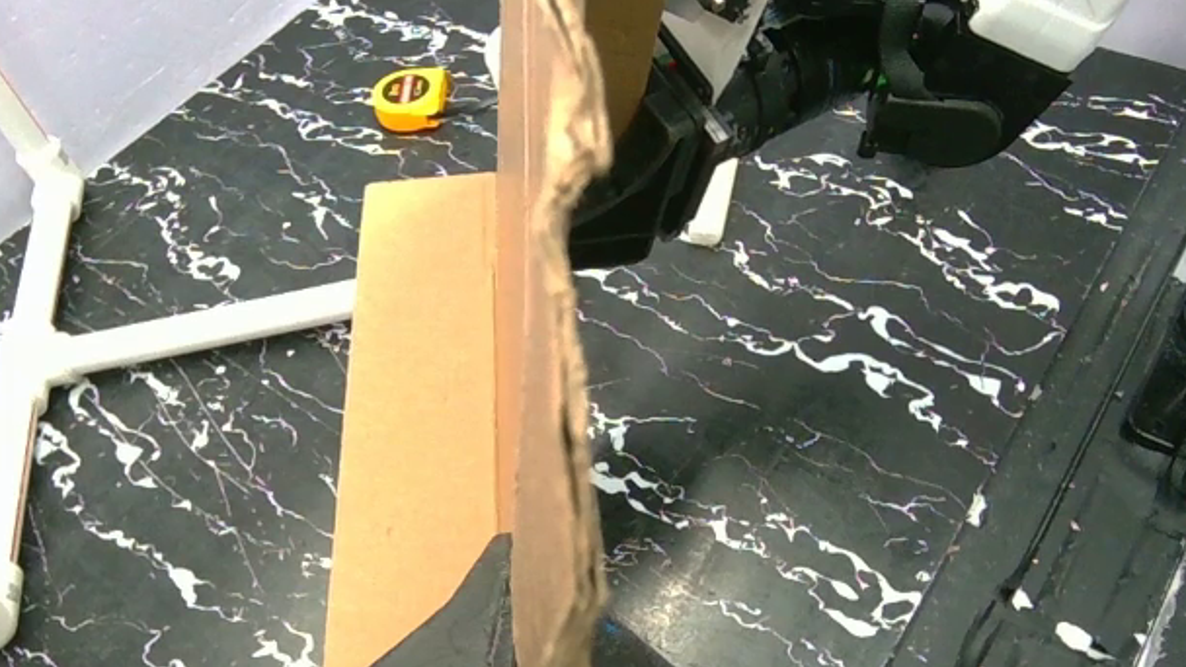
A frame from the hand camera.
If a marble started at the yellow tape measure and rolled straight toward the right edge of the photo, would it cross the photo's centre line? Answer: yes
Would the yellow tape measure sit on the right once the photo is rotated through 180 degrees? Answer: yes
